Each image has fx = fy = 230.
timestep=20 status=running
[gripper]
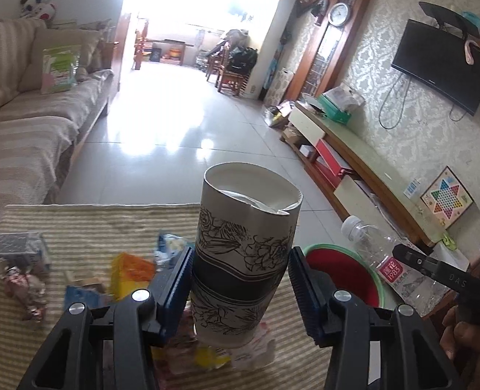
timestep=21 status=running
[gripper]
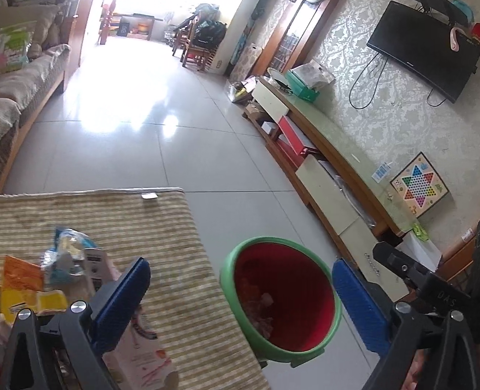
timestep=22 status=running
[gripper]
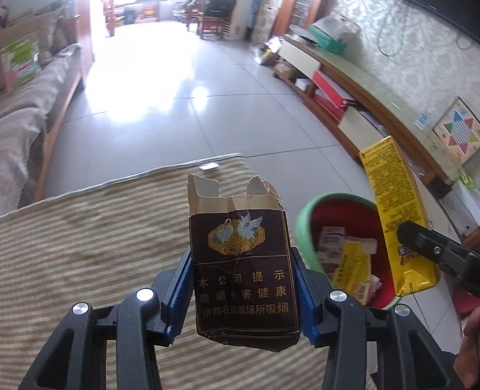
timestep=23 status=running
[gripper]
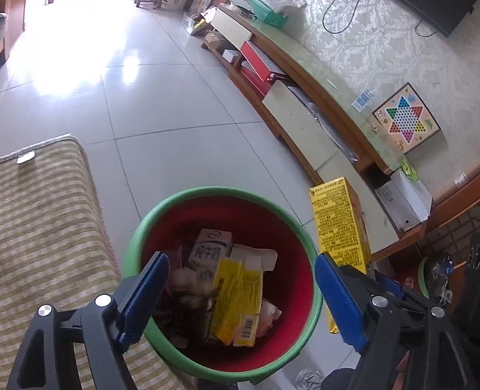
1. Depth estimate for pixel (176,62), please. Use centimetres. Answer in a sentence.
It's roughly 122.0 cm from the lens.
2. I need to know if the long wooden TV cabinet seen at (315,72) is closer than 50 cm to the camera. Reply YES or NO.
NO
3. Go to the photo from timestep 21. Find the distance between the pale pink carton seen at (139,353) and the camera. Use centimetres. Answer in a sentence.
It's roughly 15.6 cm from the lens.
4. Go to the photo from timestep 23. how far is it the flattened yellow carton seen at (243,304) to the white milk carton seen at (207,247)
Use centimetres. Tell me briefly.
10.2 cm or so.
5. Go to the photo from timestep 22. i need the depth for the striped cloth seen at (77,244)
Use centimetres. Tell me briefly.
About 23.2 cm from the camera.
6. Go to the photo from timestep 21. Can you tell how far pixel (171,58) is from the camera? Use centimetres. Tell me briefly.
255.4 cm from the camera.
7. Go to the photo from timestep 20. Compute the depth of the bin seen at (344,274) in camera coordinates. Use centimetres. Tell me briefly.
Around 51.1 cm.
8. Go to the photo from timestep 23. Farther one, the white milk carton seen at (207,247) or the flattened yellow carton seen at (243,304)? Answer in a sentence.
The white milk carton is more distant.
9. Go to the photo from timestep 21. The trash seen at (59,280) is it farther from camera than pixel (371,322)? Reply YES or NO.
YES
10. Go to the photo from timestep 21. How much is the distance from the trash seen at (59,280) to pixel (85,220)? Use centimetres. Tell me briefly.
Around 11.8 cm.
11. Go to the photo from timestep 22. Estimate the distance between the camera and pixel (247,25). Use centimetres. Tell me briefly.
Close to 227.8 cm.
